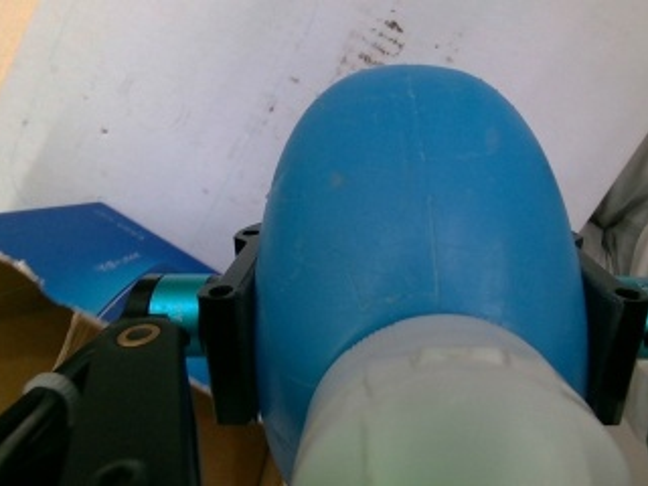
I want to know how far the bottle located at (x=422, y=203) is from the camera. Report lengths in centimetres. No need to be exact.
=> About 8 cm.
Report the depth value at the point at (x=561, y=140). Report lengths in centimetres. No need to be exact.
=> About 37 cm.
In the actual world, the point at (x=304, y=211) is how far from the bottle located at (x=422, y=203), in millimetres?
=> About 22 mm.
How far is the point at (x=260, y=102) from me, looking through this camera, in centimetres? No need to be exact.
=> About 38 cm.
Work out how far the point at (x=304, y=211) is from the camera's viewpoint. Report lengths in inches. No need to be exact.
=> About 3 in.
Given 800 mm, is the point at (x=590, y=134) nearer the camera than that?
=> Yes.
